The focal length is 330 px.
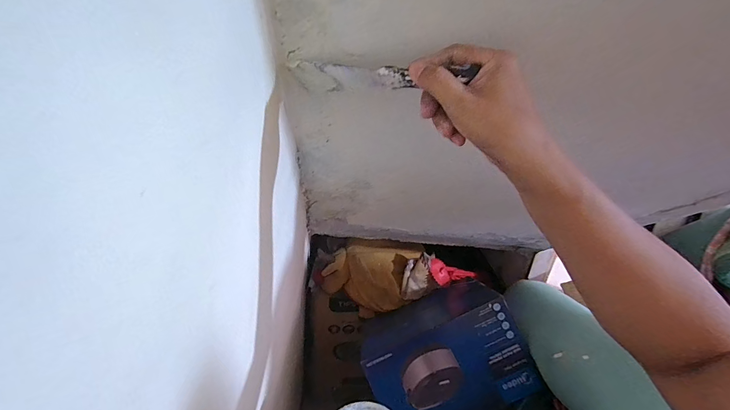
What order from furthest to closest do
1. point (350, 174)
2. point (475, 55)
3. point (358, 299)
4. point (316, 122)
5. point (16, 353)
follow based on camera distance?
point (358, 299)
point (350, 174)
point (316, 122)
point (475, 55)
point (16, 353)

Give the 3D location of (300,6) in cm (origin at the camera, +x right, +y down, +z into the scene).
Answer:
(-5.7, -17.4, 29.0)

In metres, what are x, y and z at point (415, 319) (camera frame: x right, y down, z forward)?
(0.179, 0.408, 1.180)

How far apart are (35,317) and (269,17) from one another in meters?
0.28

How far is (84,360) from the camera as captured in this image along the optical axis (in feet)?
0.49

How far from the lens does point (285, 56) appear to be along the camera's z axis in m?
0.35

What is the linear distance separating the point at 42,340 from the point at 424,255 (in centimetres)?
105.8

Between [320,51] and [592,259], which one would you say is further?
[320,51]

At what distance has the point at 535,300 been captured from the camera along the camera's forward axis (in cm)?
87.6

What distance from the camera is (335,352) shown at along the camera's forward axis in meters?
1.32

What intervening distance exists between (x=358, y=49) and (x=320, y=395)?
4.416 feet

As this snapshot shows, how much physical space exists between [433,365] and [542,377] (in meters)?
0.27

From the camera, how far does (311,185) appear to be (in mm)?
685

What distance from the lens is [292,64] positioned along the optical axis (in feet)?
1.15

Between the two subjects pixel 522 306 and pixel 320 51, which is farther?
pixel 522 306

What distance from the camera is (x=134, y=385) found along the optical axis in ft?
0.55

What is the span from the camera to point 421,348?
907 mm

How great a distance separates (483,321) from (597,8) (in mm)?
748

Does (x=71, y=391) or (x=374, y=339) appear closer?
(x=71, y=391)

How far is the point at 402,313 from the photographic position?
1.19 m

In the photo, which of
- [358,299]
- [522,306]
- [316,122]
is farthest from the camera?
[358,299]

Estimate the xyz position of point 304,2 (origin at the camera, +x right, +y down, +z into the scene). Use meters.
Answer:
(-0.052, -0.176, 0.288)
